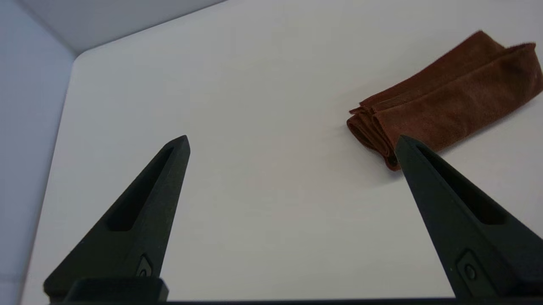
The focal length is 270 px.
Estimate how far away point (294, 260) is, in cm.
27.4
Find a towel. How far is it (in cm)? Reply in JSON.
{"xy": [445, 101], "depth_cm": 27.5}
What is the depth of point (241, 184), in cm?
32.4
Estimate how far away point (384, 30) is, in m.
0.38
